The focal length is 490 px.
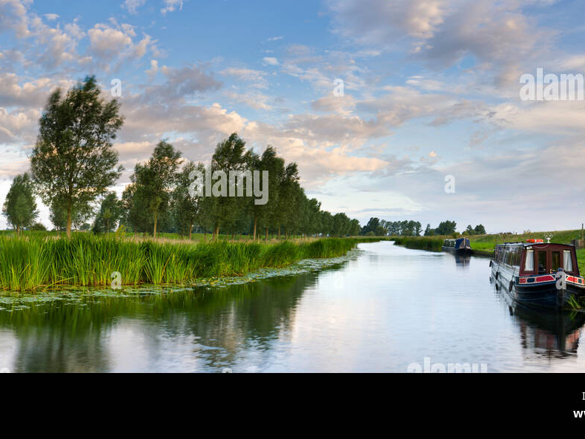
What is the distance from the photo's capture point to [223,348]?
33.9 feet

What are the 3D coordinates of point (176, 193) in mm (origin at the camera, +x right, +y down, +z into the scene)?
(-19010, -4318, 77908)

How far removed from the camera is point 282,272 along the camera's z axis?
3279 centimetres

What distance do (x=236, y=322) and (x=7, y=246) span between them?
983 cm

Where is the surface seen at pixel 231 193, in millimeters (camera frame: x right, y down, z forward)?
(-6316, -2622, 49411)

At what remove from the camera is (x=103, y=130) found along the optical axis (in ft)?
134

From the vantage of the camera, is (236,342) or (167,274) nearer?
(236,342)

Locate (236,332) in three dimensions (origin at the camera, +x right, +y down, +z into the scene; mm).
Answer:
(-1441, 2837, 12151)

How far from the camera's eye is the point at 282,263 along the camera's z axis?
3806cm

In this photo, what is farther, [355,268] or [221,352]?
[355,268]

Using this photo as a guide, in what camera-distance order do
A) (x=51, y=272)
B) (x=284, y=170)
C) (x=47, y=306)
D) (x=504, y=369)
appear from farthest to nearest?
(x=284, y=170) → (x=51, y=272) → (x=47, y=306) → (x=504, y=369)

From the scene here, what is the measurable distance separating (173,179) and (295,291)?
39088mm

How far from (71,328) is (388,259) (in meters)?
49.5

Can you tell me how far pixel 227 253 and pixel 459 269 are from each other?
24959 millimetres

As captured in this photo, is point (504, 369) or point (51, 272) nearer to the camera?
point (504, 369)

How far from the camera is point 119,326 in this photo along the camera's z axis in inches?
474

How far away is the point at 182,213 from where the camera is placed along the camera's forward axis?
2950 inches

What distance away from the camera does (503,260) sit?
103 ft

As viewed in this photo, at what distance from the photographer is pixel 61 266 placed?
18432 mm

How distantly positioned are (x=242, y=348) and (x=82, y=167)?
3422cm

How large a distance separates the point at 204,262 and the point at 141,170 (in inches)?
1331

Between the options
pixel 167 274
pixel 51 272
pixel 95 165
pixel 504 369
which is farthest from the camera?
pixel 95 165

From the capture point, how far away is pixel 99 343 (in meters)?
10.2
